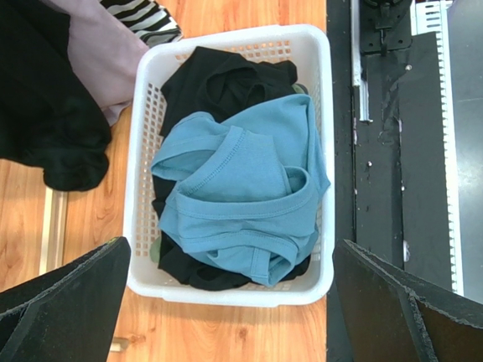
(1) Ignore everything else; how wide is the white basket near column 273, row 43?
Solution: around 0.266 meters
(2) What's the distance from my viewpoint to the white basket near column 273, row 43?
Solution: around 0.477 meters
